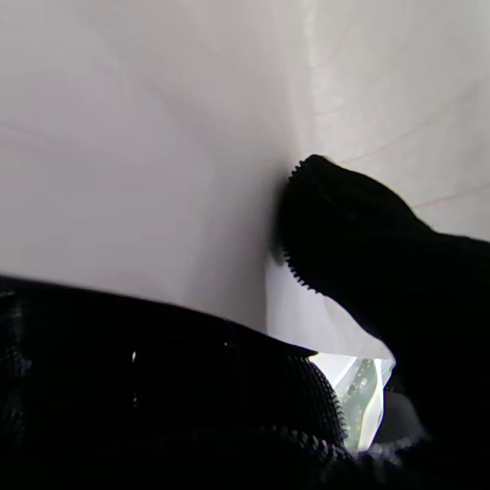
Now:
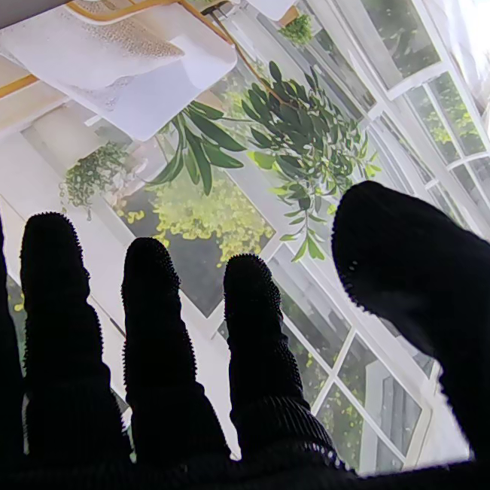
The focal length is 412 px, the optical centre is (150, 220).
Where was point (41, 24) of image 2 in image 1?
out of view
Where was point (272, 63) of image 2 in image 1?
out of view
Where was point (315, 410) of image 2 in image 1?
hidden
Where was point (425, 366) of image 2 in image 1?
hidden
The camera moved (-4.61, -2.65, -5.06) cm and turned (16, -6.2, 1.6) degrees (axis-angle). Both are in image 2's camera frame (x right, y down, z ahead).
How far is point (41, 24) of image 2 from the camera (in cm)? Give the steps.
Match in image 1: out of view, so can't triangulate
Estimated depth: about 52.1 cm
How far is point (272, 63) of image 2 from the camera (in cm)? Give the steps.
Match in image 1: out of view, so can't triangulate
Estimated depth: about 71.9 cm
